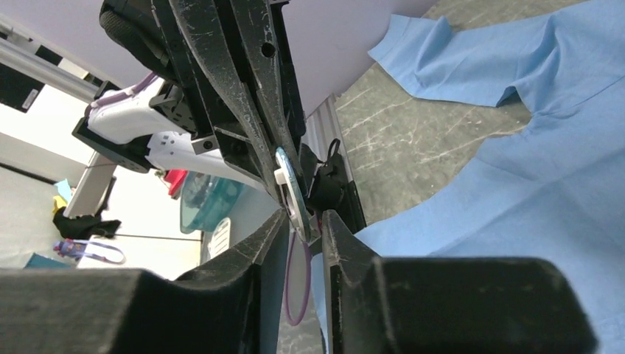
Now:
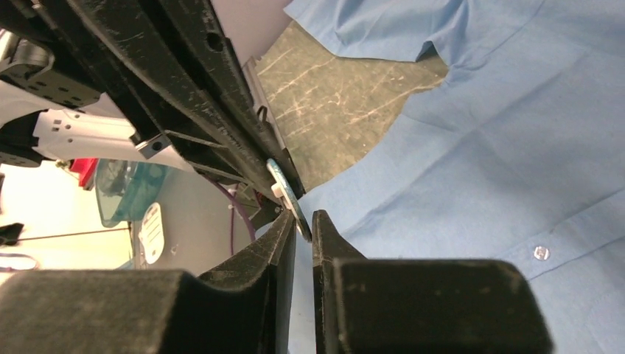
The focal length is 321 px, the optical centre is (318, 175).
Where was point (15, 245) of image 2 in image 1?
[112, 239]
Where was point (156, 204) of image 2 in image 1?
[227, 219]
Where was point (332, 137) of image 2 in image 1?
[400, 175]
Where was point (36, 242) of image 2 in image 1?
[128, 239]
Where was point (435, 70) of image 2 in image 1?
[517, 116]
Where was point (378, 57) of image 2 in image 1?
[456, 100]
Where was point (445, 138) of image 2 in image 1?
[522, 186]
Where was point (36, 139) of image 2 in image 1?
[148, 149]
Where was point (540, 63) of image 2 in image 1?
out of view
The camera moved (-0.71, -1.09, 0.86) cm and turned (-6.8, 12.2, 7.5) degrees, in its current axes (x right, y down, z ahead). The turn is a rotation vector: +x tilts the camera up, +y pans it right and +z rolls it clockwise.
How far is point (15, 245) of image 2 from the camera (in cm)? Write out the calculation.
In image 1: (112, 239)
Lens distortion: small
With the camera's turn undone = (112, 239) rotated by (6.8, -12.2, -7.5) degrees = (16, 243)
Parallax in y = 243 - 245 = -2 px, too small to triangulate
Estimated depth ≈ 218.9 cm
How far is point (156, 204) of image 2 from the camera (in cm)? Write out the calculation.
In image 1: (227, 219)
Lens distortion: small
With the camera's turn undone = (227, 219) rotated by (6.8, -12.2, -7.5) degrees = (154, 200)
Parallax in y = 200 - 204 = -4 px, too small to triangulate
Estimated depth ≈ 79.8 cm
